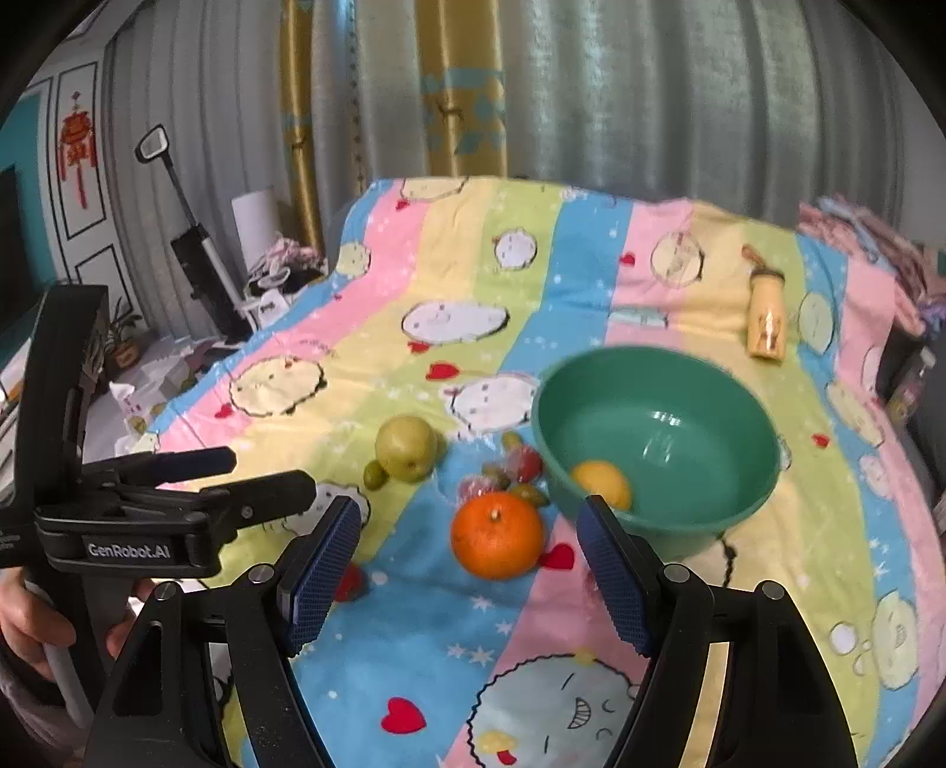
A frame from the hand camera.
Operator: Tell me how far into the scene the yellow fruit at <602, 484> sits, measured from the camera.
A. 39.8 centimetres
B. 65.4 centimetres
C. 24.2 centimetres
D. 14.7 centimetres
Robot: C
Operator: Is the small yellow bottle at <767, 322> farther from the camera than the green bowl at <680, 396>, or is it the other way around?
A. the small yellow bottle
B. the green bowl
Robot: A
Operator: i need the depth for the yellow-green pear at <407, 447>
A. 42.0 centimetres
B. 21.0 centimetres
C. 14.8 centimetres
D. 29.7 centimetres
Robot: D
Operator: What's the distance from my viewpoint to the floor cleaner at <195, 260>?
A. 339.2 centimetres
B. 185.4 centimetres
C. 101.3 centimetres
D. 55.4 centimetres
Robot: C
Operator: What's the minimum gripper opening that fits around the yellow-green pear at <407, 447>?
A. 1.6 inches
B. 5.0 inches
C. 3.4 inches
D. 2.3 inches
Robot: D
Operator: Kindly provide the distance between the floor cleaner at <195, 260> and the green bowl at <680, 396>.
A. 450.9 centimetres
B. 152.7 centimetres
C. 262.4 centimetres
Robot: B
